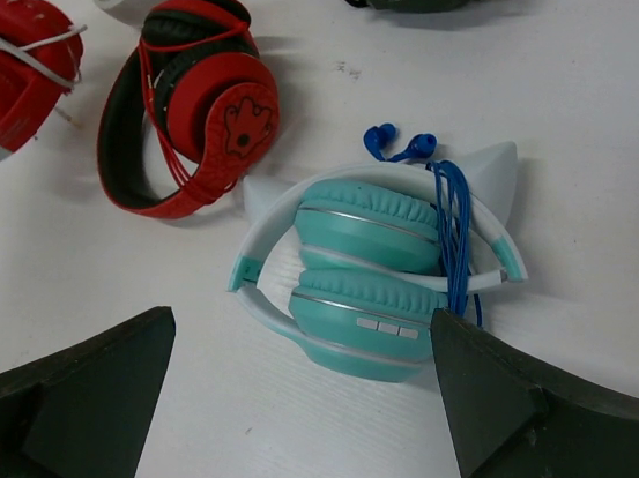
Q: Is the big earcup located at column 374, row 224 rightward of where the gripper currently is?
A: yes
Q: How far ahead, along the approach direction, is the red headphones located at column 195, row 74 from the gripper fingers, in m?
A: About 0.198 m.
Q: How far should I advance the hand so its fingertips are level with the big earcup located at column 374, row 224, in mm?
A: 79 mm ahead.
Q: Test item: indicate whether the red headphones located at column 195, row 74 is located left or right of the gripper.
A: That's left.
